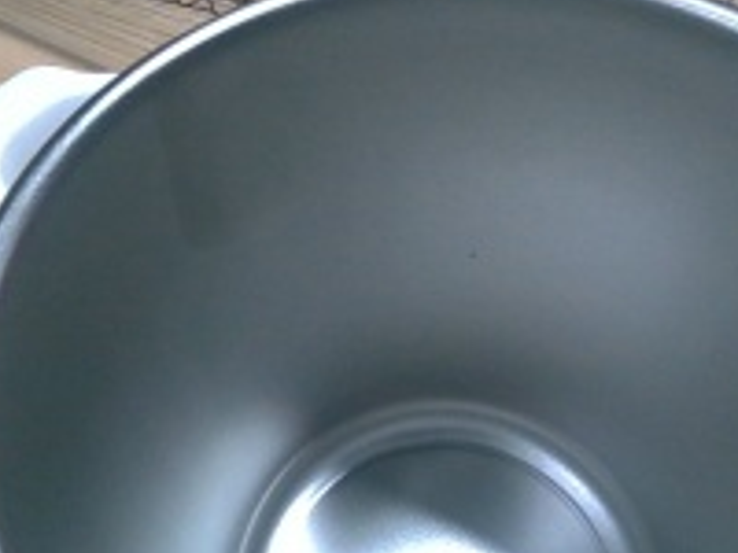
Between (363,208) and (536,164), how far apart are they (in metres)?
0.02

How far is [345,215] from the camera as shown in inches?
3.93

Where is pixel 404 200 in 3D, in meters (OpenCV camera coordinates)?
(0.005, -0.009, 0.100)

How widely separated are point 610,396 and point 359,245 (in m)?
0.04

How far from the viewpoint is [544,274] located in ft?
0.34

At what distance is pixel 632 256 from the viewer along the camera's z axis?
0.322ft

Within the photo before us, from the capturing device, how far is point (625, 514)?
0.375 feet

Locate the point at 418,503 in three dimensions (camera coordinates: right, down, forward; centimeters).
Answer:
(0.8, 3.4, 12.1)

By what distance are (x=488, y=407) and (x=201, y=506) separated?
0.05m

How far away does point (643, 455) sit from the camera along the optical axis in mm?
110

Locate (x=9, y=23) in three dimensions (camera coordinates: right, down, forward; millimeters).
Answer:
(-114, -80, 256)

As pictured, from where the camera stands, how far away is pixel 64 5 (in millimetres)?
260

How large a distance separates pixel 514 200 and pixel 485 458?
1.79 inches

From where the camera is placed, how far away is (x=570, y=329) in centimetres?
10.9

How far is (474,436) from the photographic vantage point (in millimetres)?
126

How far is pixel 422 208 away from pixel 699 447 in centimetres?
4.6

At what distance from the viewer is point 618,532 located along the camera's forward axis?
0.12m
